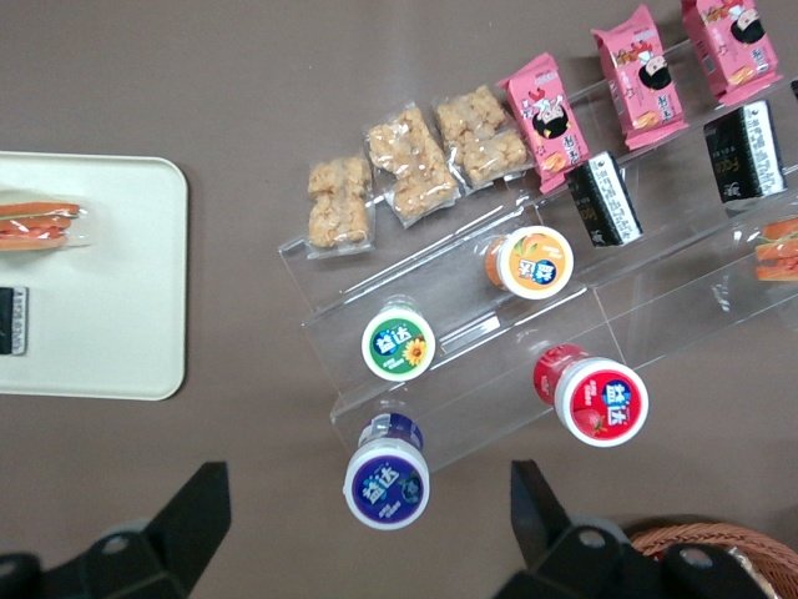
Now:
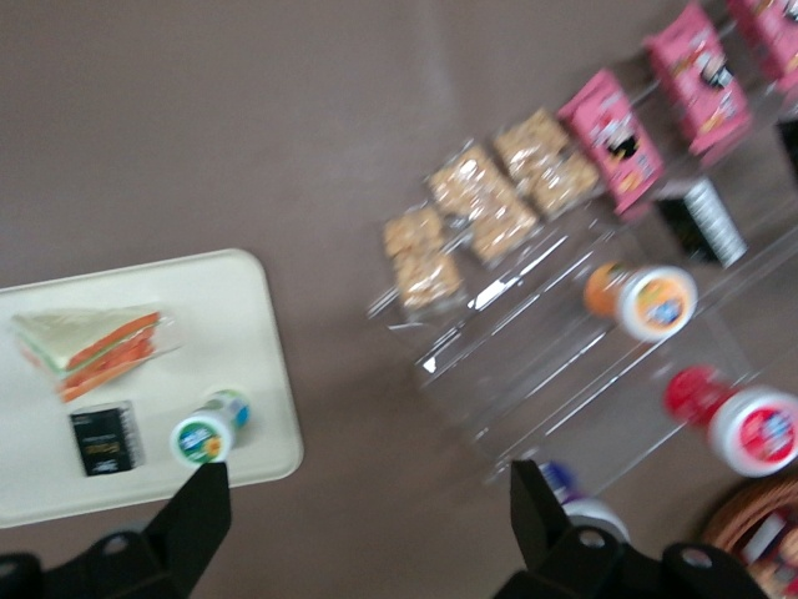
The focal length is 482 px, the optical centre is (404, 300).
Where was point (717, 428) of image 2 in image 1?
[558, 391]
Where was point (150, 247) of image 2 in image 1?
[87, 142]
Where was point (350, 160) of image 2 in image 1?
[296, 99]
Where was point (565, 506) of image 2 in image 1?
[378, 438]
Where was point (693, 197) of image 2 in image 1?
[592, 167]
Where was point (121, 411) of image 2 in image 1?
[16, 293]
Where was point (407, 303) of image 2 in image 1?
[311, 240]
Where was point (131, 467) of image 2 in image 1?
[11, 353]
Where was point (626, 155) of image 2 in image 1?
[553, 134]
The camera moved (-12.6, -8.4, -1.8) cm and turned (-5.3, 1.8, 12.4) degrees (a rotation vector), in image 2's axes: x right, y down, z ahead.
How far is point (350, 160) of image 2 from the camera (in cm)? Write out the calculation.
Match in image 1: (296, 99)
Lens distortion: small
Without the rotation = (296, 99) rotated by (5.3, -1.8, -12.4) degrees = (227, 74)
Parallax in x = 227 - 350 = -123 px
Pixels from centre = 227 - 404 = -177 px
Depth = (focal length × move right - pixels from centre × move ahead) / parallax = (482 × (-12.6) - (-177) × (-1.8)) / (-123) = (-6073.2 - 318.6) / (-123) = -6391.8 / (-123) = 52.0 cm
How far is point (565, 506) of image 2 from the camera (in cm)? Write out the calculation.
Match in image 1: (378, 438)
Lens distortion: small
Without the rotation = (378, 438) rotated by (5.3, -1.8, -12.4) degrees = (389, 395)
Parallax in x = 389 - 565 = -176 px
Pixels from centre = 389 - 404 = -15 px
Depth = (focal length × move right - pixels from centre × move ahead) / parallax = (482 × (-12.6) - (-15) × (-1.8)) / (-176) = (-6073.2 - 27) / (-176) = -6100.2 / (-176) = 34.7 cm
